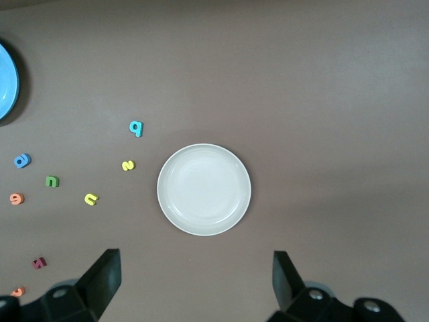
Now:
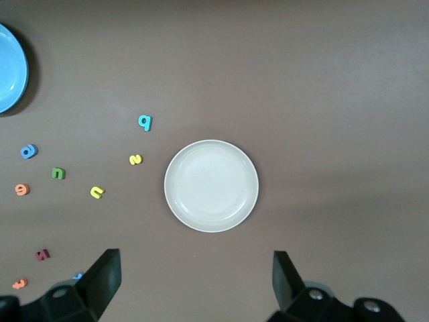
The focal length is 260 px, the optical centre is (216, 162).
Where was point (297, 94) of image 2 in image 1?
[286, 96]
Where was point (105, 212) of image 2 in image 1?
[100, 218]
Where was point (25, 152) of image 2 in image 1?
[19, 162]
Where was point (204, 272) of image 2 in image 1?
[200, 276]
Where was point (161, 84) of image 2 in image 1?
[151, 90]
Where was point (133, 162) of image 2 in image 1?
[125, 168]
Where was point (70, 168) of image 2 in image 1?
[64, 176]
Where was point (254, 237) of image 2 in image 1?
[249, 239]
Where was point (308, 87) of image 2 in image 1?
[297, 88]
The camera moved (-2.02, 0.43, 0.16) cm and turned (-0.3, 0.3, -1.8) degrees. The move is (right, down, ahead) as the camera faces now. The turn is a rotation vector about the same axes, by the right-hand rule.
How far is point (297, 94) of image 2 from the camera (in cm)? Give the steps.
Same point in image 1: (286, 96)
Lens distortion: small
Without the rotation = (286, 96) rotated by (0.3, -0.3, 1.8) degrees = (287, 97)
Parallax in x = 287 - 297 = -10 px
Pixels from centre = 287 - 216 = 71 px
Depth = (focal length × move right - pixels from centre × move ahead) / parallax = (260 × (-2.02) - 71 × 0.16) / (-10) = (-525.2 - 11.36) / (-10) = -536.56 / (-10) = 53.7 cm
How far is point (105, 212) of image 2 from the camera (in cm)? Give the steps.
Same point in image 1: (100, 218)
Lens distortion: small
Without the rotation = (100, 218) rotated by (0.3, -0.3, 1.8) degrees = (97, 213)
Parallax in x = 97 - 105 = -8 px, too small to triangulate
Depth by eye ≈ 58.8 cm
